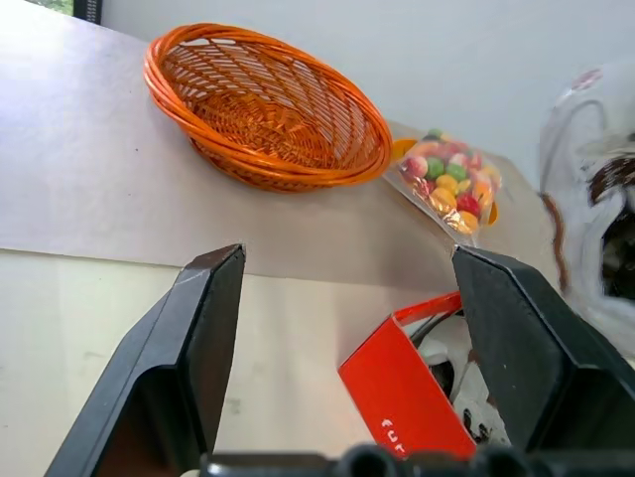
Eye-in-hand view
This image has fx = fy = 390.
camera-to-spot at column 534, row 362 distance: 0.068 metres
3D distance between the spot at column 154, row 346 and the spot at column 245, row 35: 0.390 metres
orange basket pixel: column 267, row 104
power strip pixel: power strip not visible
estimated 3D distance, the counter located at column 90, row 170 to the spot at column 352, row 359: 0.231 metres
